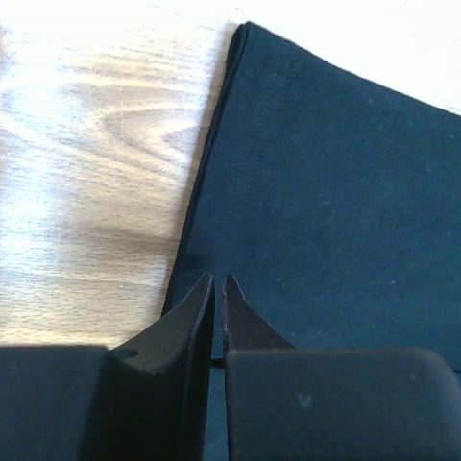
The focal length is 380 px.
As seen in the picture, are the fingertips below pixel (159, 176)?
yes

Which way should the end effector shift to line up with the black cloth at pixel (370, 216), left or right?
right

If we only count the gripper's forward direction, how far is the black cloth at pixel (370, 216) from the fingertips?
43 millimeters

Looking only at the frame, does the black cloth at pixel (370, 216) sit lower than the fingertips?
no

